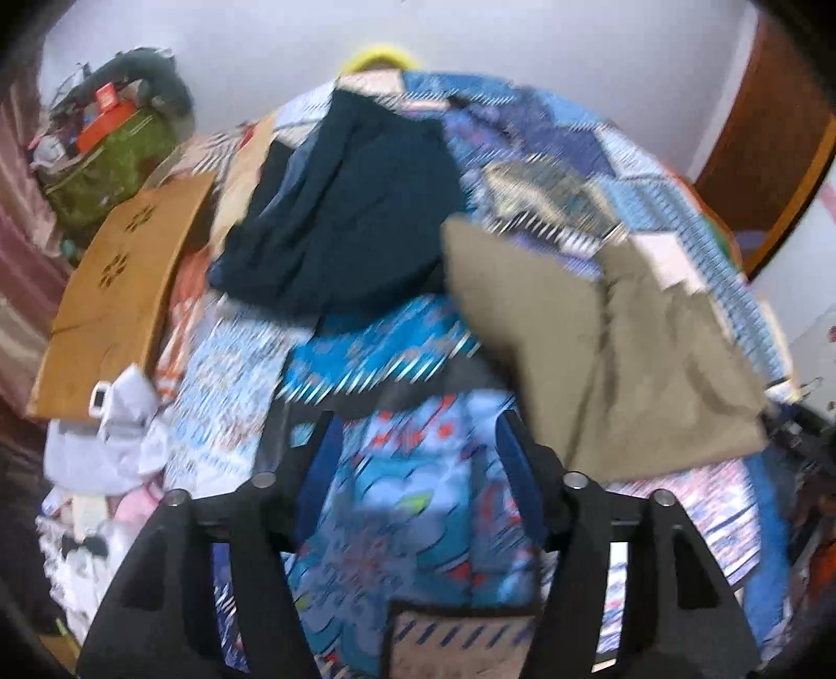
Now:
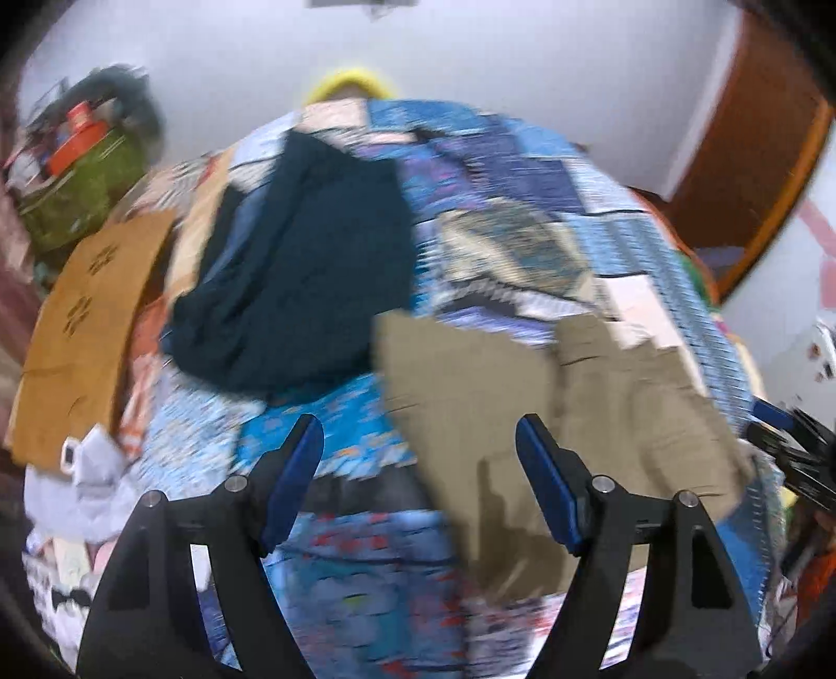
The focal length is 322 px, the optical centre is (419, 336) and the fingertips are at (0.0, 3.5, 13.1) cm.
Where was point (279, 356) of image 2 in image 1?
[334, 279]
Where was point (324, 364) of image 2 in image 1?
[377, 288]
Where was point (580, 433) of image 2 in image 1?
[631, 338]
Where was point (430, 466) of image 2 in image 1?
[501, 350]
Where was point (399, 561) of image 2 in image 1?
[465, 449]
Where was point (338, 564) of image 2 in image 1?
[397, 461]
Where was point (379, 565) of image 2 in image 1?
[443, 456]
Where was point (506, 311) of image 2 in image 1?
[551, 245]
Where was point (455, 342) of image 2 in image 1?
[514, 256]
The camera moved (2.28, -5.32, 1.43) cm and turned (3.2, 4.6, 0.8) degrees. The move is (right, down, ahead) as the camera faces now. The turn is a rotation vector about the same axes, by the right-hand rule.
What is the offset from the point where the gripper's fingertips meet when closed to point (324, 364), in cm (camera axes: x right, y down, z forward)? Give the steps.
Same point in image 1: (377, 288)
Lens distortion: small
Corrected for the turn = (377, 288) rotated by (-3.2, -4.6, -0.8) degrees = (350, 306)
Shift in y = 306 - 364 = -58 px
Pixels from centre = 306 - 336 = -30 px
Depth = (focal length × move down - pixels from centre × move ahead) / shift = (322 × (-5.32) - (-30) × 1.43) / (-58) = (-1713.04 - (-42.9)) / (-58) = -1670.14 / (-58) = 28.8 cm
Right of the camera ≈ -8.8 cm
Down from the camera ≈ 2.6 cm
From the fingertips = (right, down, depth) - fingertips = (-8.8, 2.6, 28.8) - (0.0, 3.5, 13.1) = (-8.8, -0.9, 15.7) cm
Is that point where the fingertips would close? no
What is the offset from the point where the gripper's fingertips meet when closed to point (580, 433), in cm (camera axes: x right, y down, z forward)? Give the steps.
Same point in image 1: (631, 338)
Lens distortion: too large to triangulate
Depth ≈ 17.7 cm
Right of the camera ≈ 10.1 cm
Down from the camera ≈ 6.1 cm
From the fingertips = (right, down, depth) - fingertips = (10.1, 6.1, 17.7) - (0.0, 3.5, 13.1) = (10.1, 2.6, 4.6) cm
Is that point where the fingertips would close? no
